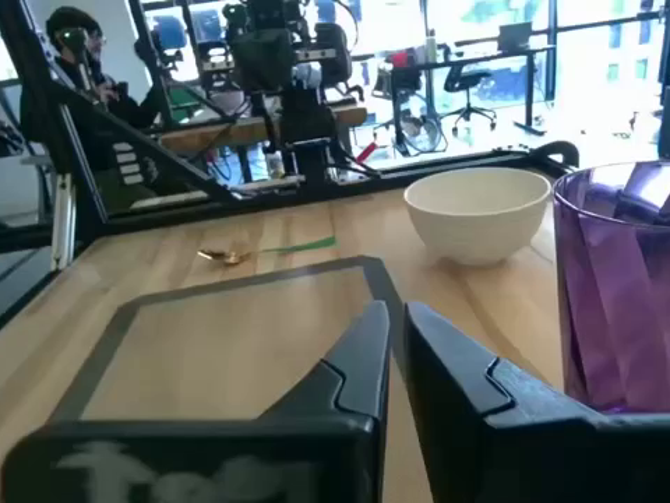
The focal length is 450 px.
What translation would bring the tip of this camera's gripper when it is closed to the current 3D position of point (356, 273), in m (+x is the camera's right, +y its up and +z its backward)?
(0.008, -0.006, -0.389)

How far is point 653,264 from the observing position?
0.531 ft

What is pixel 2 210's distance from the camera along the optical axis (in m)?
3.671

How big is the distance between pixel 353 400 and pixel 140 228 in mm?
752

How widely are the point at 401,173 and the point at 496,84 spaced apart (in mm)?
3959

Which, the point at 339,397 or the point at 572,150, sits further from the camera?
the point at 572,150

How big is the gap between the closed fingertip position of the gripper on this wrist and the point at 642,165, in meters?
0.183

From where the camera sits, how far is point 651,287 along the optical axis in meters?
0.167

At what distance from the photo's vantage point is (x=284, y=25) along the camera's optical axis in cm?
52.6

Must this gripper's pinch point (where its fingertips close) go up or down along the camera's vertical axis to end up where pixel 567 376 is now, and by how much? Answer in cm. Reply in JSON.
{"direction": "down", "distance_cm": 4.6}

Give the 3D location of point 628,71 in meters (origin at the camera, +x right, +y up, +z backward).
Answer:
(2.610, 1.593, -3.846)

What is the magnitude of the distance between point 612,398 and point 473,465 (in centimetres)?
18.2

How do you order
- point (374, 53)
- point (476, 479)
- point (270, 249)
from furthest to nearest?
point (374, 53) > point (270, 249) > point (476, 479)

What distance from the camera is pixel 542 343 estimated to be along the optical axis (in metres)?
0.343

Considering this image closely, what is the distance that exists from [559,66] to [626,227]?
461.4 cm

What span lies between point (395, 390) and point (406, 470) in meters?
0.067

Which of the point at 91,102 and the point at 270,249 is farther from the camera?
the point at 91,102

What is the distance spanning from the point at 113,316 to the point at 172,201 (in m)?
0.347

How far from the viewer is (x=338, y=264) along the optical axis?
1.715 ft

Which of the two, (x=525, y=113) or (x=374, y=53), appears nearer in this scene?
(x=374, y=53)

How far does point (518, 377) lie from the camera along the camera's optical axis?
6.7 cm

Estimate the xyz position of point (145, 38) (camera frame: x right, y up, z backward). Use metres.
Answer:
(-0.650, 0.735, -1.594)

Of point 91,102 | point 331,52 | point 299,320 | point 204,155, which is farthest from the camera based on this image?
point 204,155

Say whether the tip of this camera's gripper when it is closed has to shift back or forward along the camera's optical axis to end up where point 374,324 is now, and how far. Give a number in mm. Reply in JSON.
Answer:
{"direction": "back", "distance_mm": 19}

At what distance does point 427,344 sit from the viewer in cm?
8.2

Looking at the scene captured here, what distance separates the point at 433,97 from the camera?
409.2cm

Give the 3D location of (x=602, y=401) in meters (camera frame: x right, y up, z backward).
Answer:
(0.127, -0.071, -0.207)
